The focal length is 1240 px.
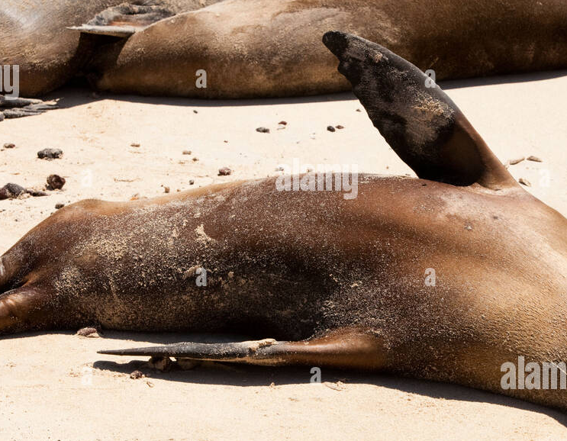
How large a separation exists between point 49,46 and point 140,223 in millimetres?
2922

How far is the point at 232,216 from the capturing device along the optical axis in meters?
4.37

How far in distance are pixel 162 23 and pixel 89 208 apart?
9.32 feet

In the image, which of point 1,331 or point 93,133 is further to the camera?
point 93,133

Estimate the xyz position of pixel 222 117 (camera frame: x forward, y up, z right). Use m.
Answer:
(6.86, 0.57, -0.34)

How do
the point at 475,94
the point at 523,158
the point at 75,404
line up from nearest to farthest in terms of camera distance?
1. the point at 75,404
2. the point at 523,158
3. the point at 475,94

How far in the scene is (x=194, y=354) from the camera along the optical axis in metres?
4.03

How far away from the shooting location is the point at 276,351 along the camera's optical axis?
4036mm

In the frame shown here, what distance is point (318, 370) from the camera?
4134 millimetres

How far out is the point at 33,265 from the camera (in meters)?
4.61

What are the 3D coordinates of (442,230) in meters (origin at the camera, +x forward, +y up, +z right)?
(4.11, -0.03, 0.53)

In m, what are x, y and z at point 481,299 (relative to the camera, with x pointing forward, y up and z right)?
(3.97, -0.25, 0.64)

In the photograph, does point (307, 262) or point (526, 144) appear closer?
point (307, 262)

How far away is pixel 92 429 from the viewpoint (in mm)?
3760

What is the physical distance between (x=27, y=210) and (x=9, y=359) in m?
1.36

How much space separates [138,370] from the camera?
165 inches

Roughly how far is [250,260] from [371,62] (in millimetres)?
904

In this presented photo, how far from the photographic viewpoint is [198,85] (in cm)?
716

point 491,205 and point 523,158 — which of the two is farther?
point 523,158

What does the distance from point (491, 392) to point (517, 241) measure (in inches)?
20.1

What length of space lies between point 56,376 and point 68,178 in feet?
6.32

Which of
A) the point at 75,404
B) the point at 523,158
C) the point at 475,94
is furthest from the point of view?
the point at 475,94

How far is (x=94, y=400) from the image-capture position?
3.94 metres
